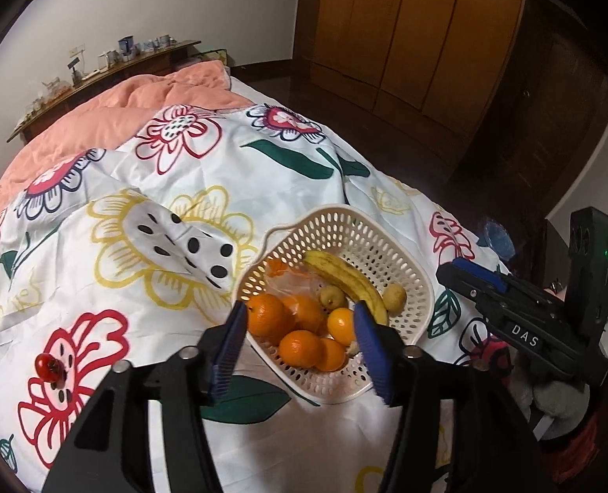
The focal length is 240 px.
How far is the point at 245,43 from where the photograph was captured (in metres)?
2.08

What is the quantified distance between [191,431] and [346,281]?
229 mm

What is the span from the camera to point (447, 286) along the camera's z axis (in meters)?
0.17

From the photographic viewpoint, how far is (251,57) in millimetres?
2297

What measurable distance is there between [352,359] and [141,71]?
2.41m

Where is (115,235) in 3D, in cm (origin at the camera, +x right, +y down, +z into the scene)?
(-19.0, -1.1, 19.0)

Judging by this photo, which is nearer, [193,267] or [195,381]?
[195,381]

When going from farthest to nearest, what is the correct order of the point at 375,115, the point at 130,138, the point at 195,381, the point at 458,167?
the point at 375,115 > the point at 458,167 > the point at 130,138 > the point at 195,381

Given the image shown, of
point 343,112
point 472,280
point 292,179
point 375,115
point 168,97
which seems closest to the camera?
point 472,280

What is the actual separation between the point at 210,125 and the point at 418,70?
60.53 inches

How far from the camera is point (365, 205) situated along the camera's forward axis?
1.125 feet

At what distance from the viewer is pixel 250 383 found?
15.3cm

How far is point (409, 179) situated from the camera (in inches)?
61.39

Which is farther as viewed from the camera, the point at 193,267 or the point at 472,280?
the point at 193,267

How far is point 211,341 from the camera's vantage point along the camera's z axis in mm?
80

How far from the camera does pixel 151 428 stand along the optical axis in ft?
0.31

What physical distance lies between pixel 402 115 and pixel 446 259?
1643 mm

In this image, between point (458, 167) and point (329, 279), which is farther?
point (458, 167)

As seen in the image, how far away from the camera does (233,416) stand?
4.72 inches

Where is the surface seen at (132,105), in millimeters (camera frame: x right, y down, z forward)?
(-615, -512, 597)

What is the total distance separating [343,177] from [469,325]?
284mm

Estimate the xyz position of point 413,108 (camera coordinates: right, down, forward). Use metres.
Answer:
(0.776, -0.963, 1.369)

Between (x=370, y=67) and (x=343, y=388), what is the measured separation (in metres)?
1.97
